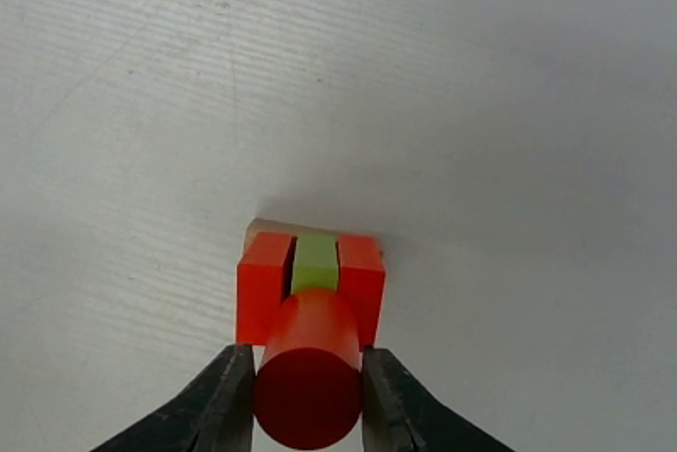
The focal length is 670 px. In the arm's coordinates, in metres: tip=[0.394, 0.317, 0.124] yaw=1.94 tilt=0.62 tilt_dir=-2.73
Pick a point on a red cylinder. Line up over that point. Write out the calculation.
Red cylinder: at (308, 396)
Spot straight below the gripper: (305, 361)
Gap right in the image ≈ 0.000 m
Gap up in the image ≈ -0.005 m
Image right, in the arm's axes = (cos(yaw), sin(yaw)) = (cos(1.94), sin(1.94)) = (-0.361, 0.933)
Image up, in the arm's axes = (-sin(yaw), cos(yaw)) = (-0.933, -0.361)
Move = gap right × image right + gap up × image up = 0.000 × (-0.361, 0.933) + (-0.005) × (-0.933, -0.361) = (0.005, 0.002) m
Goal = tip + move = (0.394, 0.317) + (0.005, 0.002) = (0.399, 0.319) m
Distance to move = √(0.005² + 0.002²) = 0.005 m
Lined up to begin with (within 0.02 m)? 0.005 < 0.02, so yes
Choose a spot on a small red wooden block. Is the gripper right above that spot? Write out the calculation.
Small red wooden block: at (268, 258)
Spot straight below the gripper: (305, 361)
Gap right in the image ≈ -0.014 m
Gap up in the image ≈ 0.012 m
Image right, in the arm's axes = (cos(yaw), sin(yaw)) = (cos(1.94), sin(1.94)) = (-0.361, 0.933)
Image up, in the arm's axes = (-sin(yaw), cos(yaw)) = (-0.933, -0.361)
Move = gap right × image right + gap up × image up = -0.014 × (-0.361, 0.933) + 0.012 × (-0.933, -0.361) = (-0.006, -0.017) m
Goal = tip + move = (0.394, 0.317) + (-0.006, -0.017) = (0.388, 0.300) m
Distance to move = √((-0.006)² + (-0.017)²) = 0.018 m
Lined up (within 0.02 m)? 0.018 < 0.02, so yes
